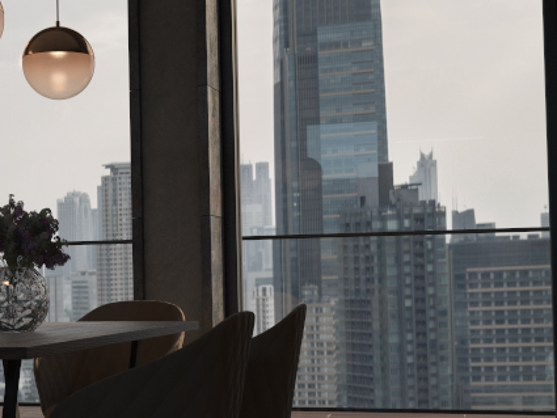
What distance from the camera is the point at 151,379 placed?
2617mm

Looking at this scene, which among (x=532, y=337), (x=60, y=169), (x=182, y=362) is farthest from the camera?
(x=60, y=169)

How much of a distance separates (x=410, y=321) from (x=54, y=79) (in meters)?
2.37

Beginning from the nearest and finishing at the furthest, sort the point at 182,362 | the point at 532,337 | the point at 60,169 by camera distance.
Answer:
the point at 182,362, the point at 532,337, the point at 60,169

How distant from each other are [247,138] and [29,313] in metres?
2.46

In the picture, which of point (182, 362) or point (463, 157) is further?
point (463, 157)

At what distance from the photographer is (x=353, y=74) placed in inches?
217

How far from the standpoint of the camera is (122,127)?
5719mm

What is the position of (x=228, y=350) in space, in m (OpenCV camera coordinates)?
(-0.12, 0.33, 2.72)

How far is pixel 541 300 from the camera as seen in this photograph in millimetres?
5286

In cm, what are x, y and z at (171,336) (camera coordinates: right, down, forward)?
(-41, 48, 438)

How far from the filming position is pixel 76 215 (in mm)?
5747

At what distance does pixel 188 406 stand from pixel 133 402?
5.0 inches

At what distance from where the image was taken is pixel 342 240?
5474mm

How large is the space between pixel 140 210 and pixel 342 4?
1354mm

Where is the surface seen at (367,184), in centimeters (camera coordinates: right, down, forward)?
(41, -11, 546)

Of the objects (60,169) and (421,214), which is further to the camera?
(60,169)

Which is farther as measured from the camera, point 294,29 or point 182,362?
point 294,29

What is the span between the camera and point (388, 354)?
5405 mm

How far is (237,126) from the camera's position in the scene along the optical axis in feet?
18.4

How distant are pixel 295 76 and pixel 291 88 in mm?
58

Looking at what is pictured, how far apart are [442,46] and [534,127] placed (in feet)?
1.81

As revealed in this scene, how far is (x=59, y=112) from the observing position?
19.0 feet
